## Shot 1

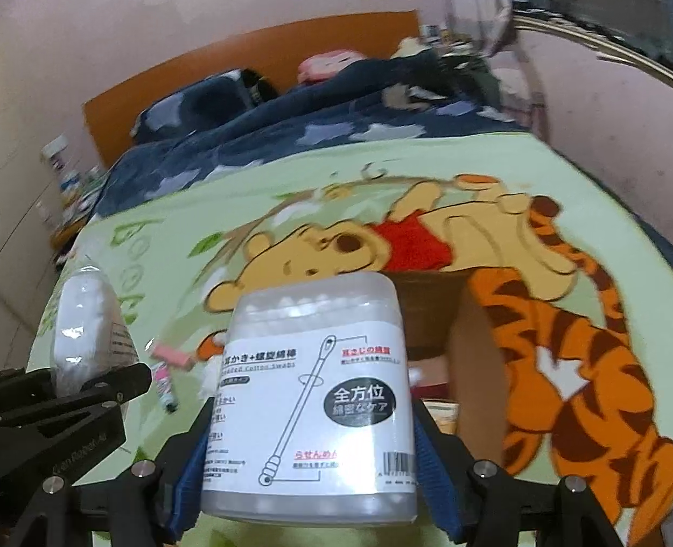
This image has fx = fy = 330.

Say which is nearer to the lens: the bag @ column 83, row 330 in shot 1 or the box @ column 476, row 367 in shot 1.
the bag
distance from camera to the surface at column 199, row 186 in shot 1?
960 mm
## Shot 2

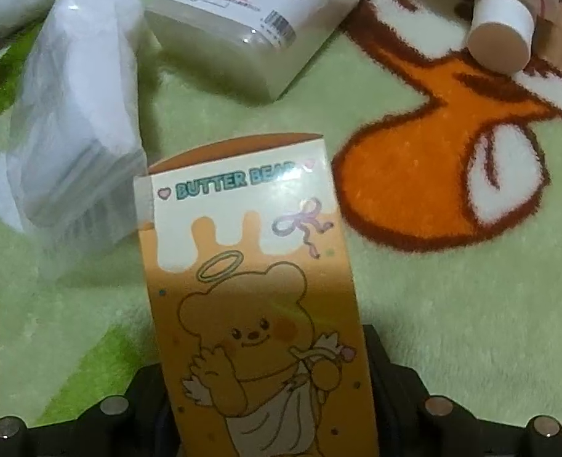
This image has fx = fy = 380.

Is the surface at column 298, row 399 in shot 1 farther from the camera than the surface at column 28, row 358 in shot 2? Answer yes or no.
no
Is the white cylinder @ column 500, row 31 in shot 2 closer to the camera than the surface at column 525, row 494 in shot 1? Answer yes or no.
no
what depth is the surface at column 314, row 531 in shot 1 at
303 mm
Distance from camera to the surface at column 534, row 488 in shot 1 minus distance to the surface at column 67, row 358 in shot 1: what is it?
-59 mm
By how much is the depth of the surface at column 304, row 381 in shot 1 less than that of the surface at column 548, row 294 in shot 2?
22 mm
